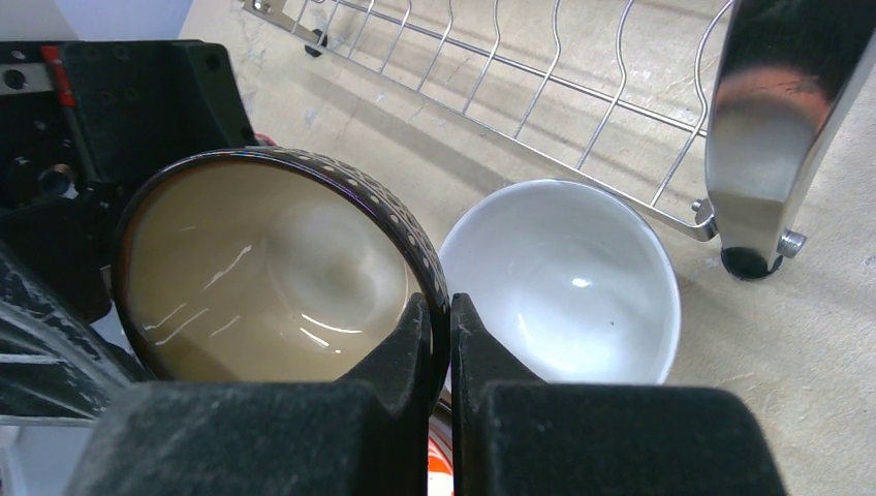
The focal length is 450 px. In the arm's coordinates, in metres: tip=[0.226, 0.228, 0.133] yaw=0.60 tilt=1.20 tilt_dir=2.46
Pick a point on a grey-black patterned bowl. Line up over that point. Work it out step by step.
Grey-black patterned bowl: at (275, 253)
Where the gripper would land: (572, 319)
Error right in the picture ≈ -0.045 m
Error up in the picture ≈ 0.016 m
Picture right, in the arm's axes = (cos(yaw), sin(yaw)) = (cos(0.60), sin(0.60)) = (0.825, 0.565)
Picture up, in the arm's axes = (-sin(yaw), cos(yaw)) = (-0.565, 0.825)
Move = error right × picture right + error up × picture up = -0.045 × (0.825, 0.565) + 0.016 × (-0.565, 0.825) = (-0.046, -0.012) m
New position = tip + move = (0.226, 0.228) + (-0.046, -0.012) = (0.180, 0.216) m
Distance to move = √((-0.046)² + (-0.012)²) = 0.048 m
Lined up to begin with (within 0.02 m)? 0.048 ≥ 0.02, so no
